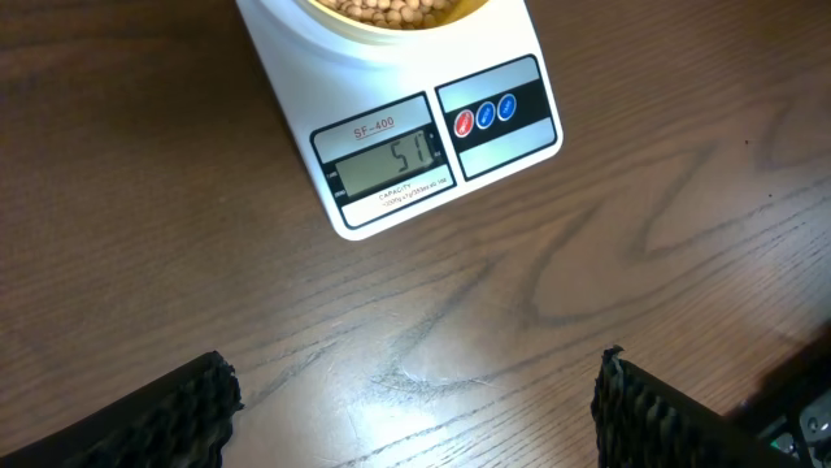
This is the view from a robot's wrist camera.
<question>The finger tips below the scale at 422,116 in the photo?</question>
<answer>yes</answer>
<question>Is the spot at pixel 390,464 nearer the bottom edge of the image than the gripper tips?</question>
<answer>yes</answer>
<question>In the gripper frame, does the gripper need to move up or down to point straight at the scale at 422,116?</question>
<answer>up</answer>
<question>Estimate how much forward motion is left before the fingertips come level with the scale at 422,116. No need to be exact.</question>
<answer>16 centimeters</answer>
